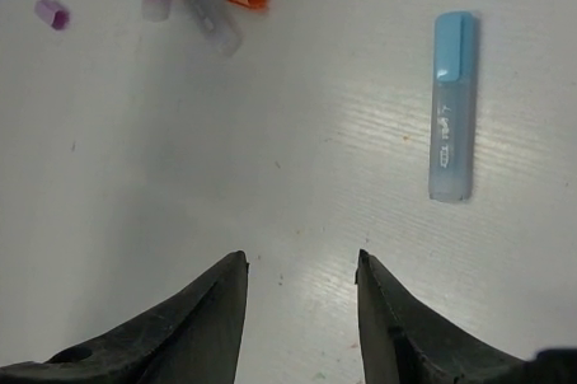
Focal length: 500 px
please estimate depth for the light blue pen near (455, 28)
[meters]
~0.304 meters.
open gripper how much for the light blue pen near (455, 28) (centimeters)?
~2.6 centimeters.
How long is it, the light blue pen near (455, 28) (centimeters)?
~11.6 centimeters.
